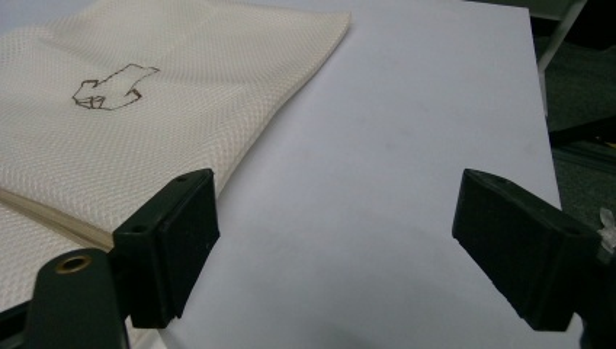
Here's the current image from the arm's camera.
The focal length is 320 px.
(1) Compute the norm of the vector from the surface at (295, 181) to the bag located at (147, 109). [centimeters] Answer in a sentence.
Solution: The 3D distance between the surface at (295, 181) and the bag located at (147, 109) comes to 13.4 cm.
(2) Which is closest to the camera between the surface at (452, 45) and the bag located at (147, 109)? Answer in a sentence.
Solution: For the surface at (452, 45) versus the bag located at (147, 109), closer to the camera is the bag located at (147, 109).
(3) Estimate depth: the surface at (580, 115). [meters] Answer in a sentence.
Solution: The surface at (580, 115) appears at a camera distance of 1.248 m.
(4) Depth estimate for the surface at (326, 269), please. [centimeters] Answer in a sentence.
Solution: Measured from the camera, the surface at (326, 269) is 15.9 cm away.
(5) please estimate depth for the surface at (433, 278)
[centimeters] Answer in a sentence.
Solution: From where the picture was taken, the surface at (433, 278) is about 15.6 cm away.
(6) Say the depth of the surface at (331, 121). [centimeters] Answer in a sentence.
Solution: Looking through the camera, the surface at (331, 121) is about 23.2 cm away.
